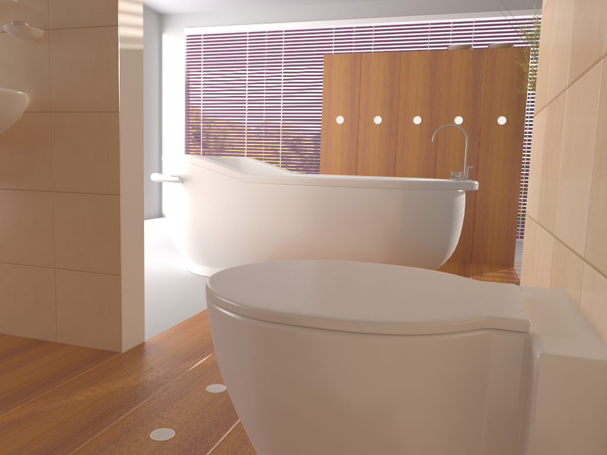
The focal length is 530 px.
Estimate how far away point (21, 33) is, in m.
1.70
